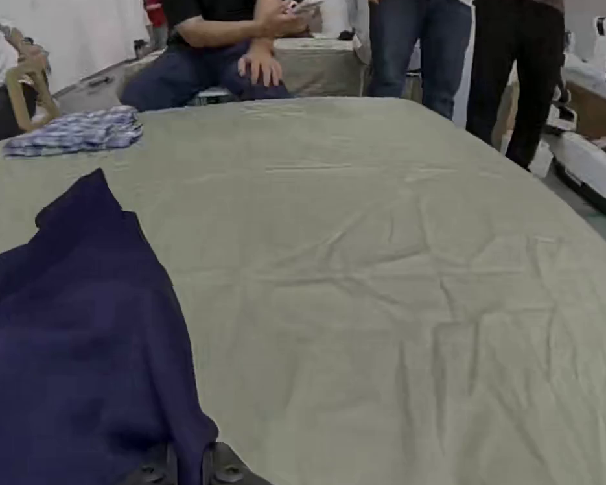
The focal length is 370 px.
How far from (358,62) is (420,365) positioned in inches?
86.05

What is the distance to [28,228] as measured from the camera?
1.228ft

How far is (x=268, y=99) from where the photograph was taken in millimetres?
906

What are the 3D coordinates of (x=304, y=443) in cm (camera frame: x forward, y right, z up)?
(19.1, 0.7, -11.3)

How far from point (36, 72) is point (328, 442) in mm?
1473

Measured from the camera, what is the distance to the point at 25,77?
95.8 centimetres

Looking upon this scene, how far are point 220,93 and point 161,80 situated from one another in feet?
0.676

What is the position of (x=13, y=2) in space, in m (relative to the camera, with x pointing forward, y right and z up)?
(3.118, -3.359, 3.351)

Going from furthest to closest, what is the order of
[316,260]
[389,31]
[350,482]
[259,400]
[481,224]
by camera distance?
[389,31]
[481,224]
[316,260]
[259,400]
[350,482]

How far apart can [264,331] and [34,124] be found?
1288 millimetres

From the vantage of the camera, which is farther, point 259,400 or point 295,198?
point 295,198

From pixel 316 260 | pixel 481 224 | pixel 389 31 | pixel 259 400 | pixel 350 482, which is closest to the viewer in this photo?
pixel 350 482

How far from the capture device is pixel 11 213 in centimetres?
41.2

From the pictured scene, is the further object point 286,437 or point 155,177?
point 155,177

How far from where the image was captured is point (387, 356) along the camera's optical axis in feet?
0.821

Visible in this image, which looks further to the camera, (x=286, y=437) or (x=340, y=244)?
(x=340, y=244)

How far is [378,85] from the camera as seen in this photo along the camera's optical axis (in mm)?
1316

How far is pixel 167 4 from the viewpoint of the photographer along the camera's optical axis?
1.014 meters

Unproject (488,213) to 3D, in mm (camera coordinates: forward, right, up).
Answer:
(442, 237, 40)

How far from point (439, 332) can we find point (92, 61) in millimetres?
7352

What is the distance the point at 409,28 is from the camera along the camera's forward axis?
116.9 centimetres

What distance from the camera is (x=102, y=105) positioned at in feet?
11.268

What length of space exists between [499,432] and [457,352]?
0.068 m
